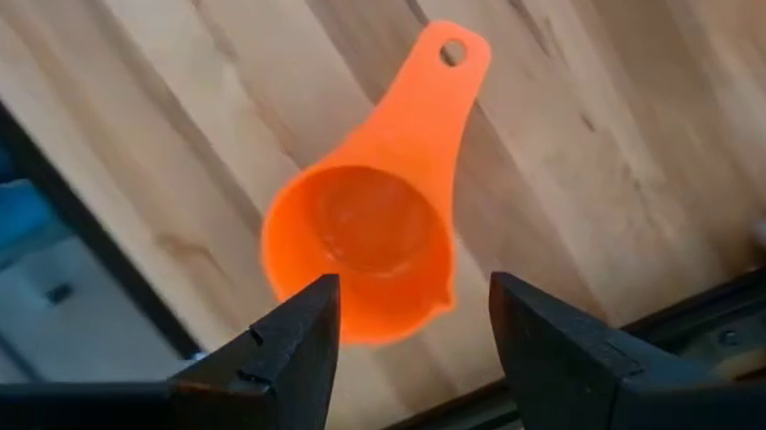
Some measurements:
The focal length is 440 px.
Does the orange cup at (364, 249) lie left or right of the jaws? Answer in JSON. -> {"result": "left"}
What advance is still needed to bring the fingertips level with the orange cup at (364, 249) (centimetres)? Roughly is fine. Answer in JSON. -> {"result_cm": 11}
